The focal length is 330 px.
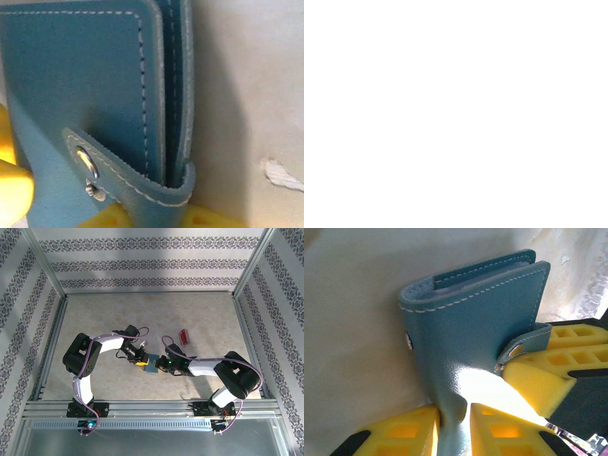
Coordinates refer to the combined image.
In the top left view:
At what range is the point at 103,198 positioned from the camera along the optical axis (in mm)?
93

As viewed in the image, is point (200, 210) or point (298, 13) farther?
point (200, 210)

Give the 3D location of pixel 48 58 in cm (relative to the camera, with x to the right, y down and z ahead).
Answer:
(-2.9, -1.6, 9.2)

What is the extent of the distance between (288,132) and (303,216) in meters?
0.019

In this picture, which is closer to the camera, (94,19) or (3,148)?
(94,19)

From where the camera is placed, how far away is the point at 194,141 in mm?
87

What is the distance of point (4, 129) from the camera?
0.415 ft

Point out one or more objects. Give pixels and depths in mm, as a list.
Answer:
- strap (130,183): 72 mm

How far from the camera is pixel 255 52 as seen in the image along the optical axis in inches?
2.72

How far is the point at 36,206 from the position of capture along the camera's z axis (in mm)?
128

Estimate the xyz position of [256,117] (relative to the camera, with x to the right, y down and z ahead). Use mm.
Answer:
(23, 1, 73)

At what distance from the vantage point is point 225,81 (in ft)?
0.248

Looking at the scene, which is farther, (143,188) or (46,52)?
(46,52)

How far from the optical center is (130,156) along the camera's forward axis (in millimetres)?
78

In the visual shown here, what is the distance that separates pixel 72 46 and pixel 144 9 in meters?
0.027

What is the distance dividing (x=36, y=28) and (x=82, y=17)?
23 mm

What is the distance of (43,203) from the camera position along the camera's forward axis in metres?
0.123
